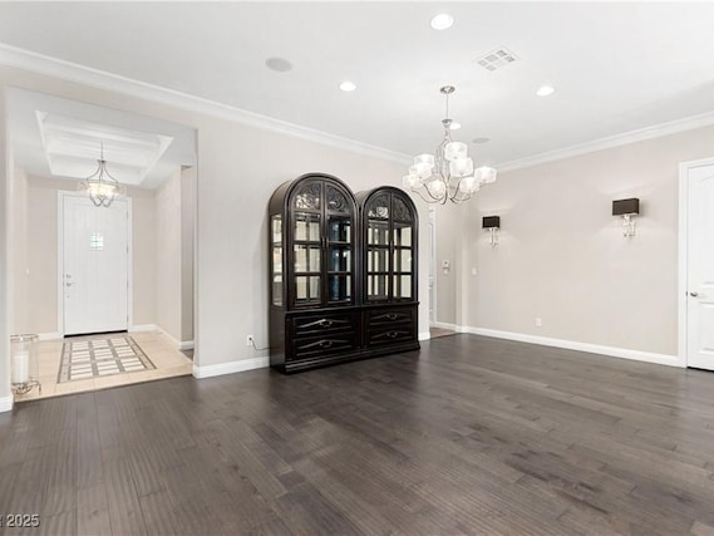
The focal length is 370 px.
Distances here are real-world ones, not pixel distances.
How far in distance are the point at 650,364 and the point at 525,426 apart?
9.95 feet

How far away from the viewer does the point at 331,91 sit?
3.82 metres

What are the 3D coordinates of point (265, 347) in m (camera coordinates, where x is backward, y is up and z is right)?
(-4.69, -1.00, -1.15)

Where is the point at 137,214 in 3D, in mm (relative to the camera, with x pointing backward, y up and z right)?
(-7552, 1083, -4396)

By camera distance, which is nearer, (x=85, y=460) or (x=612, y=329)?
(x=85, y=460)

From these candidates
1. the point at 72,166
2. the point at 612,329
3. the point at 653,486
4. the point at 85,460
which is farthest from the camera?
the point at 72,166

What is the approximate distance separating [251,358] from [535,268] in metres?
4.60

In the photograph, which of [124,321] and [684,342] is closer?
[684,342]

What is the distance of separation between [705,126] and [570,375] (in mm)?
3439

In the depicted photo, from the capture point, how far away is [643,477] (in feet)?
6.91

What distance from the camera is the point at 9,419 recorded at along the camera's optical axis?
306 cm

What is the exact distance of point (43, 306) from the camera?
6.69 metres

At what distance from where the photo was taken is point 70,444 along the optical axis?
8.68ft

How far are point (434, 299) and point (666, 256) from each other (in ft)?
13.1

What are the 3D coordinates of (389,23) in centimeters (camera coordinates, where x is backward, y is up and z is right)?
(-272, 182, 25)

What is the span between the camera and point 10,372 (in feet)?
11.4

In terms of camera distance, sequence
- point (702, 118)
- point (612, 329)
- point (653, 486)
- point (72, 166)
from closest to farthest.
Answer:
point (653, 486), point (702, 118), point (612, 329), point (72, 166)

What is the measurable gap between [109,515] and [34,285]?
21.5 ft

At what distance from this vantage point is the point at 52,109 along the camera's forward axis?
3.70 metres

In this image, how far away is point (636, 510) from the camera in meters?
1.82

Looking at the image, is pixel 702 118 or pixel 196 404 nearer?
pixel 196 404

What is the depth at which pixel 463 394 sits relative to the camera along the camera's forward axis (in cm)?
355

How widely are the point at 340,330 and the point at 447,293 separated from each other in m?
3.38
